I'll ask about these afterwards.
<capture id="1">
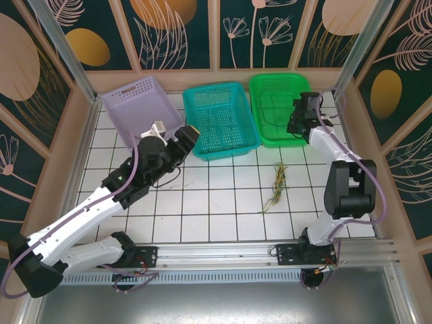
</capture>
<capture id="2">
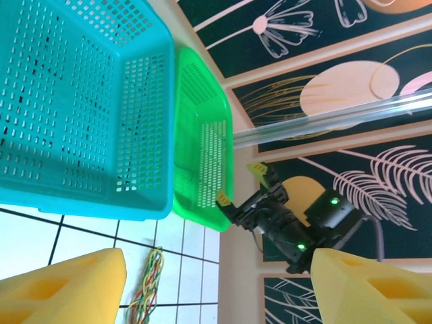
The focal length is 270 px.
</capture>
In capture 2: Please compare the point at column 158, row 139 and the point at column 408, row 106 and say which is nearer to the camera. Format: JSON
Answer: {"estimate": "point at column 158, row 139"}
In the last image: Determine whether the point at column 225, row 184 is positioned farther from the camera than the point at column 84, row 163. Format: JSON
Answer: {"estimate": true}
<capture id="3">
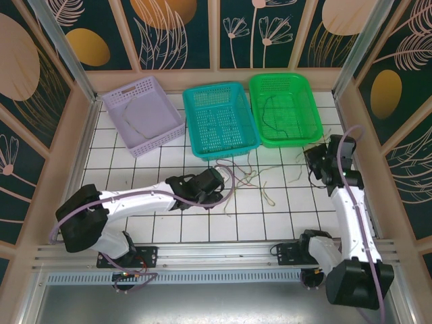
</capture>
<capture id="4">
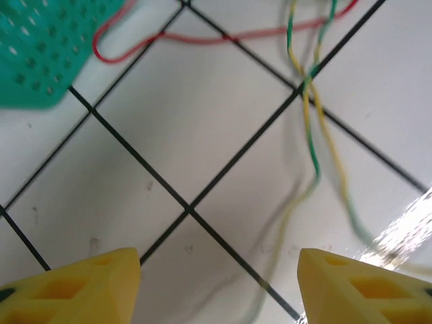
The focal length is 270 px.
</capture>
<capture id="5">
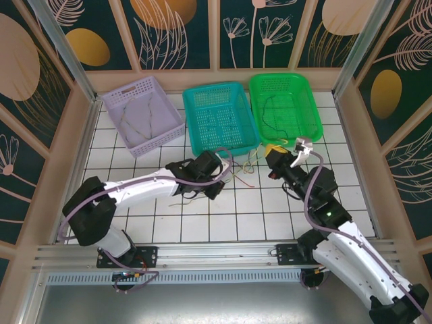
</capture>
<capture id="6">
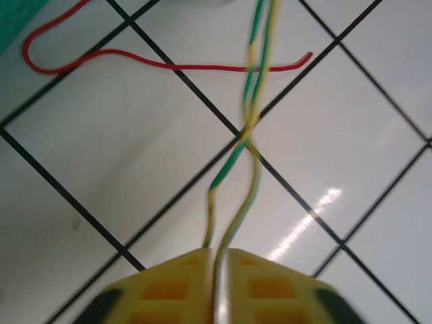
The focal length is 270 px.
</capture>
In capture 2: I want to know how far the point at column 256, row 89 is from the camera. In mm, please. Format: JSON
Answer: {"estimate_mm": 743}
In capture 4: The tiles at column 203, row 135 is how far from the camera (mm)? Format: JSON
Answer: {"estimate_mm": 172}
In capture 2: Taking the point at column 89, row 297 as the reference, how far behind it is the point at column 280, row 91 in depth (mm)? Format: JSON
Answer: {"estimate_mm": 675}
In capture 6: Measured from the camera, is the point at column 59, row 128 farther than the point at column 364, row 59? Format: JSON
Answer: {"estimate": false}
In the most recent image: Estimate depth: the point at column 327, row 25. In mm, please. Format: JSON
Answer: {"estimate_mm": 186}
